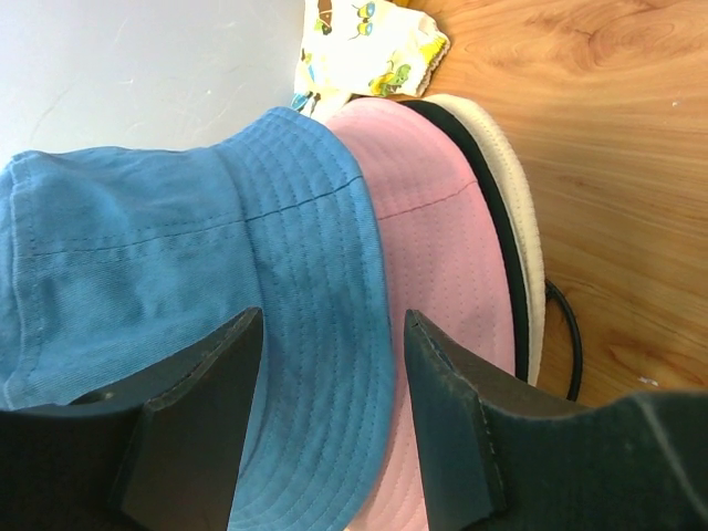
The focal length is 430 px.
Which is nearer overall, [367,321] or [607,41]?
[367,321]

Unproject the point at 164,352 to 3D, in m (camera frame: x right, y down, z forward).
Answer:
(-0.062, 0.030, 0.142)

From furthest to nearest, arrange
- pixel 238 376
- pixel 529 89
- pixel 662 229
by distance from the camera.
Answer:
pixel 529 89 → pixel 662 229 → pixel 238 376

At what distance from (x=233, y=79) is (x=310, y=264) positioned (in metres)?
0.617

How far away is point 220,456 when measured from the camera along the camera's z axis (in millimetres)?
102

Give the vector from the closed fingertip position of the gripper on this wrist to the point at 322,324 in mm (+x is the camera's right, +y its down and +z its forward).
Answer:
(-4, 4, 16)

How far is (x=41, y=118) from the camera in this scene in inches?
24.10

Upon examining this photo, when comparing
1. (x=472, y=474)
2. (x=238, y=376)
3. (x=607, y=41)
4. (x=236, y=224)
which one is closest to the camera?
(x=472, y=474)

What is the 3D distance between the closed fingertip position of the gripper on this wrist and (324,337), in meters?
0.019

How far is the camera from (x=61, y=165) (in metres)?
0.169

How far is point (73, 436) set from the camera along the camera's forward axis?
0.048 m

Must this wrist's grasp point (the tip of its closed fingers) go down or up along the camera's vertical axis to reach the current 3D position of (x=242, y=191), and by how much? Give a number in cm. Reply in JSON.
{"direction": "up", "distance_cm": 4.8}

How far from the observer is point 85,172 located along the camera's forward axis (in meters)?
0.171

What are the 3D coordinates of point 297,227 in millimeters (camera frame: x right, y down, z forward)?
(-21, -14, 166)

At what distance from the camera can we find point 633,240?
250 mm

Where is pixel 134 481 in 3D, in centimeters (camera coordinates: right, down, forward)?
(-3.2, 3.2, 6.2)

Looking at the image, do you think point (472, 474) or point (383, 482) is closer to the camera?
point (472, 474)

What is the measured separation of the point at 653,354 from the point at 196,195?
0.239m

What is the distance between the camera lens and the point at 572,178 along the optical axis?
0.299 meters

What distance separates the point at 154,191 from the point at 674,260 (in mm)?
260

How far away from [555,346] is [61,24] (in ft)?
2.359

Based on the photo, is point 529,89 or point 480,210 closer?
point 480,210

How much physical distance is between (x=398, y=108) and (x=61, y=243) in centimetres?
17.5

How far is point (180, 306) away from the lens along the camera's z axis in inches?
5.88

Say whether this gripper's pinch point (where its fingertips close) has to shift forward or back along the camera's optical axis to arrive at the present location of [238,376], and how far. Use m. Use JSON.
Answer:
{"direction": "back", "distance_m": 0.032}

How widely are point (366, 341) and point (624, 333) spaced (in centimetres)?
16.5

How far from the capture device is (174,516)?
0.078 meters
